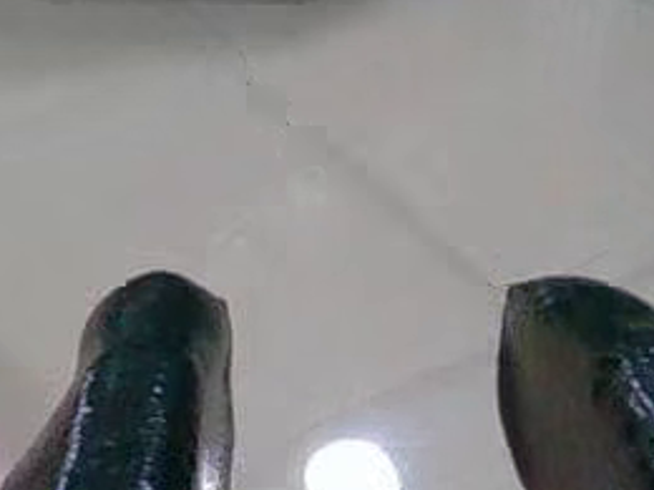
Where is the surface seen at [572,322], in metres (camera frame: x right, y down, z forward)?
(0.020, 0.006, 0.083)

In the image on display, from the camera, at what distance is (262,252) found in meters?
0.90

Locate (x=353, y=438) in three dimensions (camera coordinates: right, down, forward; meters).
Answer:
(0.019, 0.143, 0.754)

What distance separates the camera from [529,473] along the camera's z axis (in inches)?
3.88

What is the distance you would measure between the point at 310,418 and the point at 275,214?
0.23m

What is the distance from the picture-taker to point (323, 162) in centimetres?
99.2

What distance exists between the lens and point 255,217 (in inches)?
36.66

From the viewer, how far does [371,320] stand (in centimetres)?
84.1

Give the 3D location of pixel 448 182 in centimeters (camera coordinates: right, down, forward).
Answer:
(11.4, -5.9, 97.0)

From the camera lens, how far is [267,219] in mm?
928

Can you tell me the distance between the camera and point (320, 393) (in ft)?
2.58

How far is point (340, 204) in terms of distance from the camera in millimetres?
944

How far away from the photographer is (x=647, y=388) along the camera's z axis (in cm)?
7.1
